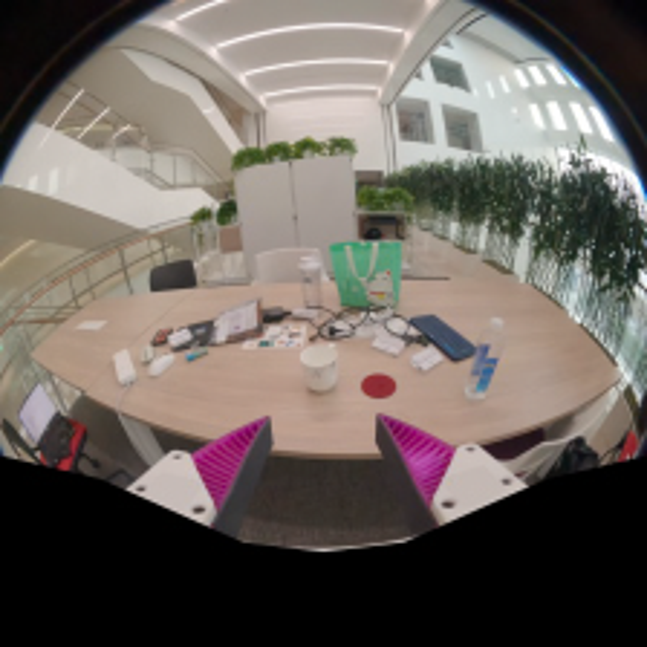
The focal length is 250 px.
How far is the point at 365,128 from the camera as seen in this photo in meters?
5.975

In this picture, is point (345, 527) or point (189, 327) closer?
point (189, 327)

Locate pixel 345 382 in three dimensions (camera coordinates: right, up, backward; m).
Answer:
(0.053, -0.158, -0.644)

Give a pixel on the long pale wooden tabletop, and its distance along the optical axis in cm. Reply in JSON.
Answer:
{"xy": [174, 391], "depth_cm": 62.2}

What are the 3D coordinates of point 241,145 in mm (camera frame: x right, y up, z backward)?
(-2565, 5393, -5991)

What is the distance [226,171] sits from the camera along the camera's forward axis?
19.513 ft

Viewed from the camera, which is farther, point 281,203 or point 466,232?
point 466,232

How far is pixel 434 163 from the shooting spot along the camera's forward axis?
11.710 feet

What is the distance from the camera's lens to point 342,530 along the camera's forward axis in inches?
40.90

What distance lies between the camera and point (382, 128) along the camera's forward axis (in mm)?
5862

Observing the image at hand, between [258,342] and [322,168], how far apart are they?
9.015ft

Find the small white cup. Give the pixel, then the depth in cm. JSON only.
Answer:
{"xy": [319, 368], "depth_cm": 56.4}

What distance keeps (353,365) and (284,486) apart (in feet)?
3.780

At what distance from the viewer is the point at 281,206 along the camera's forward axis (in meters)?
2.970

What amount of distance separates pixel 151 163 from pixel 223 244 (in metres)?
3.044

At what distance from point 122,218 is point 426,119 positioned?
784.7 centimetres

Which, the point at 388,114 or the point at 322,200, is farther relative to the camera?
the point at 388,114

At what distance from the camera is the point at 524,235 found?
2041 millimetres

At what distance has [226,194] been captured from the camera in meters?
6.472
